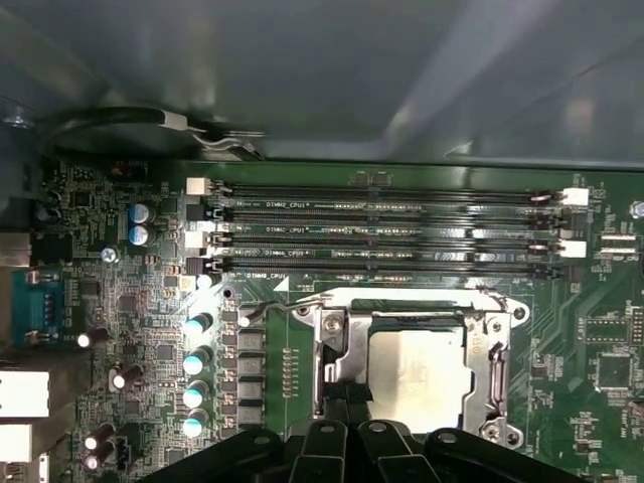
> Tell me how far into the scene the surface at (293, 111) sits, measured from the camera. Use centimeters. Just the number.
12
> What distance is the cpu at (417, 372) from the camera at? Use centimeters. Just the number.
17
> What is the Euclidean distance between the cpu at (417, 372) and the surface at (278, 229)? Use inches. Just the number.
3
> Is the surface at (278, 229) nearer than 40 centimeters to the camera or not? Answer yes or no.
yes
